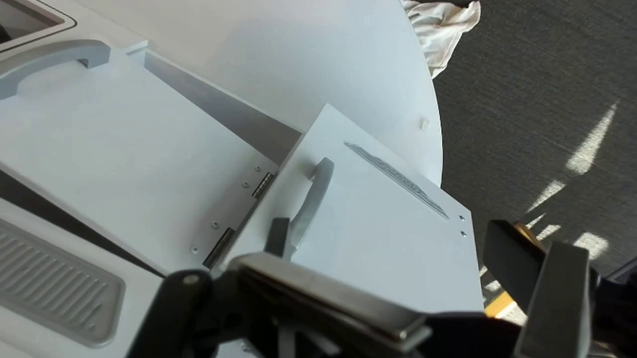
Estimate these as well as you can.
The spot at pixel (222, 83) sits 22.3 inches from the camera.
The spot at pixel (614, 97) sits 43.1 inches from the camera.
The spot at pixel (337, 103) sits 21.1 inches from the camera.
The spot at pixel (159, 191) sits 11.9 inches from the camera.
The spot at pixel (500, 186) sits 52.8 inches from the camera.
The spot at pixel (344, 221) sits 13.4 inches from the camera.
